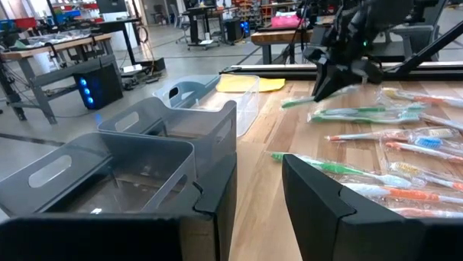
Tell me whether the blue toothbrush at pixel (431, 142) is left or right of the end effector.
right
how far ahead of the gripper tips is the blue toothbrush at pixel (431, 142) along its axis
258 mm
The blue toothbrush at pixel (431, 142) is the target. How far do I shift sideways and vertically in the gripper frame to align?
right by 293 mm, down by 102 mm
